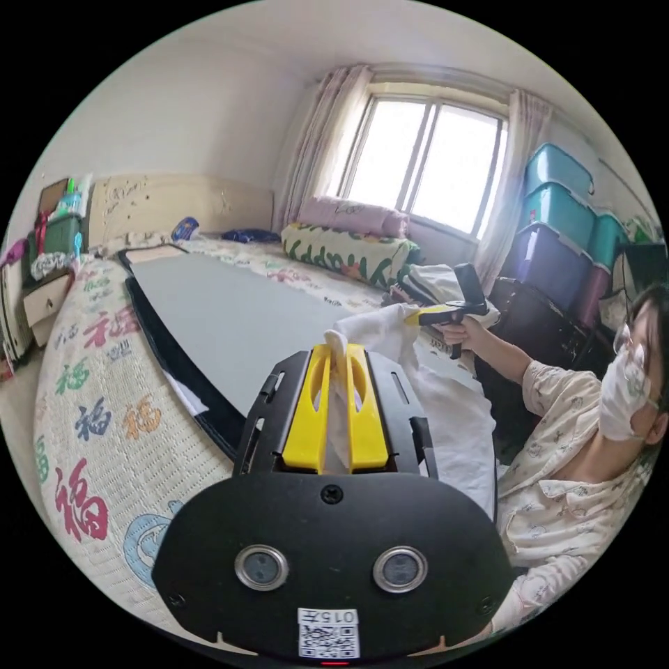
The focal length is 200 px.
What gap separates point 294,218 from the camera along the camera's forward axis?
2.473m

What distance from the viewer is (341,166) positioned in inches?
85.16

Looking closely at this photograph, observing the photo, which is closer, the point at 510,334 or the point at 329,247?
the point at 510,334

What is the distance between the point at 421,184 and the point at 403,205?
39.1 centimetres

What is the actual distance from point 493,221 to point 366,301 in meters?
1.616

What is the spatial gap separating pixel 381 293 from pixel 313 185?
1929mm

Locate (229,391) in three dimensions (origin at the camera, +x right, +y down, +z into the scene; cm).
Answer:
(-22.8, 10.5, 37.0)

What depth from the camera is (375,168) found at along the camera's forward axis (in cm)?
208.3

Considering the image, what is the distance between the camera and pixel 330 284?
1.289 m

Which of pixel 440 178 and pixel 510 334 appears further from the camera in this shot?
pixel 440 178

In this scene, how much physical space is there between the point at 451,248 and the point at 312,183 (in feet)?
6.366

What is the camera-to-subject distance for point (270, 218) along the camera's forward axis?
2.869m

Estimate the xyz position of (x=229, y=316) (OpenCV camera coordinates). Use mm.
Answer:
(-372, -85, 615)

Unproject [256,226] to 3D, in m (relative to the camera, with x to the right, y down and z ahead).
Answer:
(-1.327, -1.869, 2.724)

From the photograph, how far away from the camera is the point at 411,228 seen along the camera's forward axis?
6.312 feet

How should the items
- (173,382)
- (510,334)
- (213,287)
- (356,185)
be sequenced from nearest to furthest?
(173,382), (213,287), (510,334), (356,185)

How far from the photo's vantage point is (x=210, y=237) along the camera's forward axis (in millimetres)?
2046

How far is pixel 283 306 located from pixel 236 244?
1.794 metres

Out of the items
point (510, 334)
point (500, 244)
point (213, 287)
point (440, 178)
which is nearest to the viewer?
point (213, 287)

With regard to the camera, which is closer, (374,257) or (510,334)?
(510,334)

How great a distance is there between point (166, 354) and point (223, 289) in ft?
1.648

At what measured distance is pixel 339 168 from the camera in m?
2.154

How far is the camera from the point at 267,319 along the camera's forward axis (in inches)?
26.04
